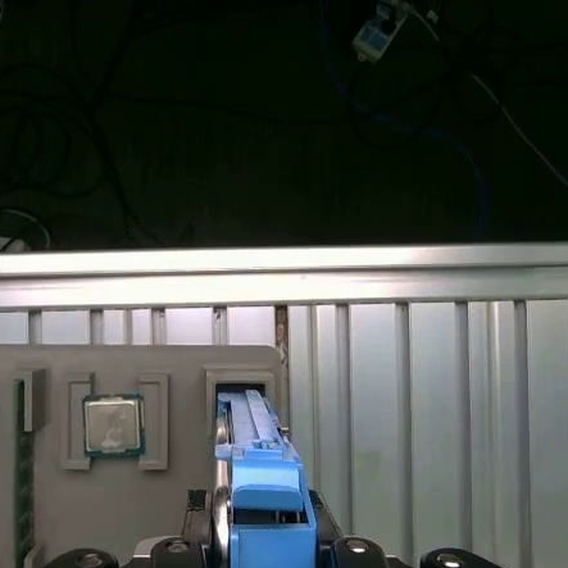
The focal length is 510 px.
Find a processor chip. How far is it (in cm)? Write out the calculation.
Position in the image: (113, 427)
Endpoints: (112, 395), (114, 456)
Apparent size = √((114 − 112)² + (456 − 395)²) = 61 px
Real size ≈ 3.7 cm
Depth = focal length × real size / apparent size = 510 × 3.7 / 61 = 30.9 cm
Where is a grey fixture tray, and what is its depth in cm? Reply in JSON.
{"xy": [62, 514], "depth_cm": 31.8}
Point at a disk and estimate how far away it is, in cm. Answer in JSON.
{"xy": [268, 553], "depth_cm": 12.4}
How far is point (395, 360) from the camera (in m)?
0.333
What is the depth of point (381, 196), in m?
1.176
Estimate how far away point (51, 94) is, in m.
1.153
